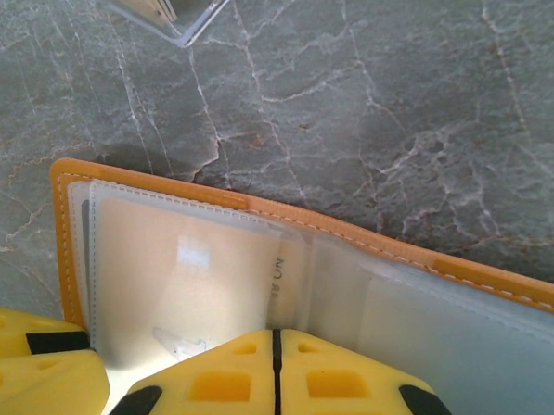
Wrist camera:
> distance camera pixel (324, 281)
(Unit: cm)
That's 8.3 cm.
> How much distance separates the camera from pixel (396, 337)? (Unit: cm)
Approximately 7.8 cm.
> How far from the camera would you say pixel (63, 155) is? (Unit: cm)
10.8 cm or so.
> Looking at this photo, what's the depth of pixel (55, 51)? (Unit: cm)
Maybe 9.9 cm.
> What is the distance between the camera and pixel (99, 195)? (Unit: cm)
Somewhere near 9.2 cm.
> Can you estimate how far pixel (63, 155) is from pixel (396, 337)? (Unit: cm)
My estimate is 10.4 cm.
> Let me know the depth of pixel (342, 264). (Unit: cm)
Maybe 8.0 cm.
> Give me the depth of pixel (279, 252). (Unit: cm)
Estimated at 8.4 cm.
